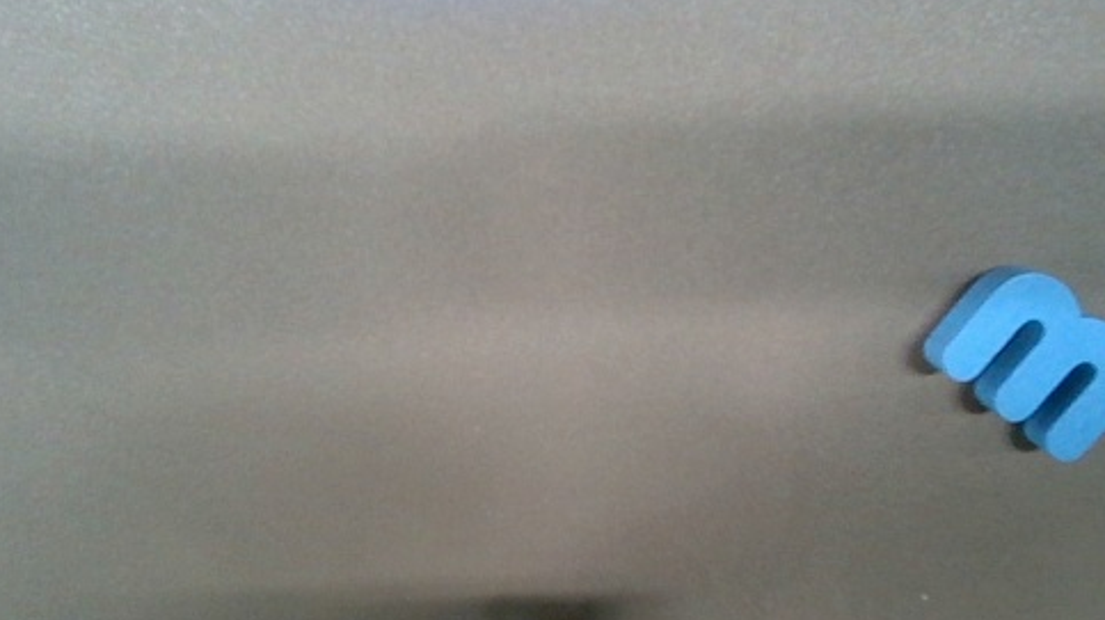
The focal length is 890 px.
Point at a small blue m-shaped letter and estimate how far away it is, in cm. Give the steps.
Location: (1055, 371)
Endpoints: (997, 410), (1080, 309)
Size in pixels = √((1080 - 997)² + (410 - 309)²) = 131 px
Physical size ≈ 2.2 cm
Depth = focal length × physical size / size in pixels = 890 × 2.2 / 131 = 14.9 cm
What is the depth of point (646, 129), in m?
0.14
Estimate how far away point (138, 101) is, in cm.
13.7
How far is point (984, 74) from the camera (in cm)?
14.6
